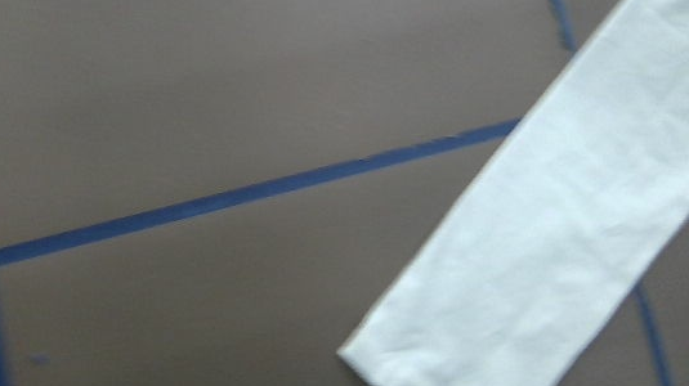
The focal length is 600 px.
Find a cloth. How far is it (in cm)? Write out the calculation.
Position in the image: (541, 248)
Opposite edges: (505, 142), (652, 259)
Span in the image = √((652 − 505)² + (259 − 142)²) = 188 px
Real span ≈ 12.9 cm
Distance = focal length × real span / span in the image = 600 × 12.9 / 188 = 41.2 cm
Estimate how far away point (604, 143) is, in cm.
41.3
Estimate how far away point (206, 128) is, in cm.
37.0
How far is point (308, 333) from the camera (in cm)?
36.3
